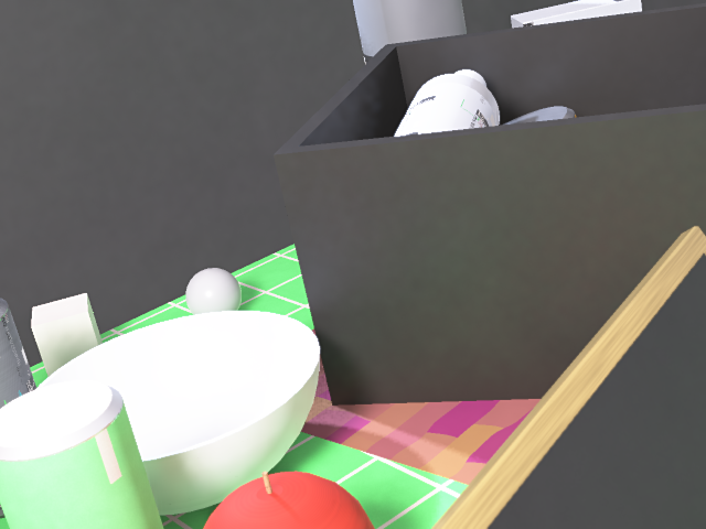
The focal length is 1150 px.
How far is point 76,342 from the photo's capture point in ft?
2.81

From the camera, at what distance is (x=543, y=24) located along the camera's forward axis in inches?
33.76

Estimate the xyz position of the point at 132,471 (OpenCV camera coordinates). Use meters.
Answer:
(-0.101, 0.095, 0.535)

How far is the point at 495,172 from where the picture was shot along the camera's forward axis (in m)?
0.64

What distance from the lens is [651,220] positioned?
628 mm

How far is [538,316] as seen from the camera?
67.1 centimetres

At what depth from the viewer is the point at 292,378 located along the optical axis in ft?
2.33

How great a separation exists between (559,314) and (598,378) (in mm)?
316

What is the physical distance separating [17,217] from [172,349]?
0.45 meters

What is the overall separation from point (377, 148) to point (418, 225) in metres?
0.05

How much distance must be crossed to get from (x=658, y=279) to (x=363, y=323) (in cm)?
32.5

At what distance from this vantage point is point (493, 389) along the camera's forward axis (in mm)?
701

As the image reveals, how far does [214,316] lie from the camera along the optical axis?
0.75m

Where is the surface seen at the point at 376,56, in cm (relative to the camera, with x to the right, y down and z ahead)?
(1.8, -15.6, 86.7)

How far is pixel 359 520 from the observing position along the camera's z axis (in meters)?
0.52

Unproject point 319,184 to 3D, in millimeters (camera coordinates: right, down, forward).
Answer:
(-20, -47, 675)

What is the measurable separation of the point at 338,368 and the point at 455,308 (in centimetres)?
9.0
